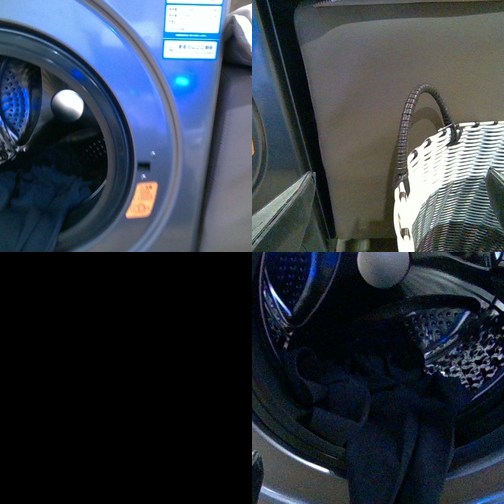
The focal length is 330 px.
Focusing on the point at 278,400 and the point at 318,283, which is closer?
the point at 278,400

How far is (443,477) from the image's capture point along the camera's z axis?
36.7 cm

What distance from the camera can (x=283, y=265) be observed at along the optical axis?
2.179ft

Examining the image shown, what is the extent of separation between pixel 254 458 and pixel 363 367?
1.552 feet

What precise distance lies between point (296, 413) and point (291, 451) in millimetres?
44

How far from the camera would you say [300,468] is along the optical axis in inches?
15.04

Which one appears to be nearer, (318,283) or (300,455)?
(300,455)

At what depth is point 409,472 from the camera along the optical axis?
37.4 cm

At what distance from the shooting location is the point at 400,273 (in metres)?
0.730

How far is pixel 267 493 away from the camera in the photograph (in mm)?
392

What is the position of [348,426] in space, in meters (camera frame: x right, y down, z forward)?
(-0.036, 0.059, 0.398)

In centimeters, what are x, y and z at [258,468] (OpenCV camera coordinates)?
(-3.5, 2.7, 9.4)

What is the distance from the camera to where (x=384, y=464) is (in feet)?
1.231

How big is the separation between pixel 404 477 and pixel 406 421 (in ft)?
0.229

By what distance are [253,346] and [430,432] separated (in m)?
0.222

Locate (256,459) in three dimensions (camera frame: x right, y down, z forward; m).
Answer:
(-0.036, 0.024, 0.094)

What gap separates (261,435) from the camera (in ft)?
1.142

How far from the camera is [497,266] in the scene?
27.04 inches

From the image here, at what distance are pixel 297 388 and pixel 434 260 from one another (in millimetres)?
473

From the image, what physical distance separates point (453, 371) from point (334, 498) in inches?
13.95

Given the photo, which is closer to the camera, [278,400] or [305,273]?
[278,400]
